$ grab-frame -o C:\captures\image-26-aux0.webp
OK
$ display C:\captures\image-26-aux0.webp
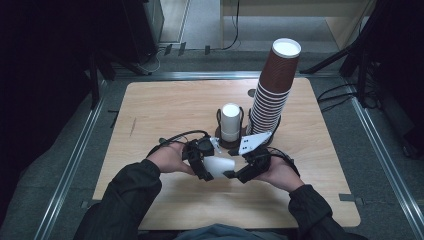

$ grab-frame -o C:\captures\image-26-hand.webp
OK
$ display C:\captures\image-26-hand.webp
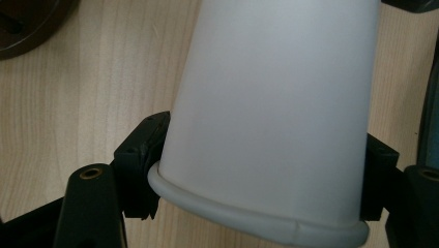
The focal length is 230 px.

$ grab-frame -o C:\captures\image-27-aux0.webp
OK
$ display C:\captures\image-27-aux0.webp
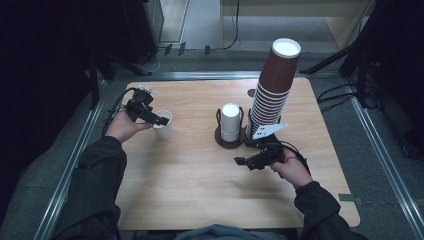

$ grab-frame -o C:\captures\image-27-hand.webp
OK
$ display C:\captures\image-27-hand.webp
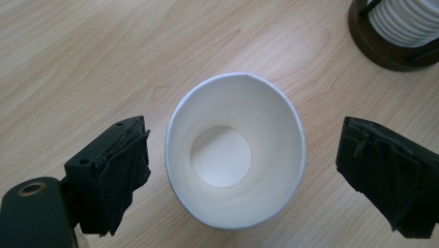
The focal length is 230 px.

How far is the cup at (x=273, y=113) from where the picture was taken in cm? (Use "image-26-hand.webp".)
5.0
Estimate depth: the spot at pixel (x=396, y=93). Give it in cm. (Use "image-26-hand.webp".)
16.8
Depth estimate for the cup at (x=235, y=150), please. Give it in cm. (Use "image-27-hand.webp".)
20.2
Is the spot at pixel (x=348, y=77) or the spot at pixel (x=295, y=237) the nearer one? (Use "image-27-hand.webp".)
spot at pixel (x=295, y=237)
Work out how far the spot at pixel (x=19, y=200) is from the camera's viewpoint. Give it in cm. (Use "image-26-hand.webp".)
13.2
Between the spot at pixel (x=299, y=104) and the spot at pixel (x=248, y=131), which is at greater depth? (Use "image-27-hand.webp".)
spot at pixel (x=299, y=104)
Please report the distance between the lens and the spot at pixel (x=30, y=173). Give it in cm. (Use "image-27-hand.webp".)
18.8
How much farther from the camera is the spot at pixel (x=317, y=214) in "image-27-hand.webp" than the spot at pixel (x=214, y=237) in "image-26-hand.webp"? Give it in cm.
4.5
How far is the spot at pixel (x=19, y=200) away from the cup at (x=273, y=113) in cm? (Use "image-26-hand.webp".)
16.0
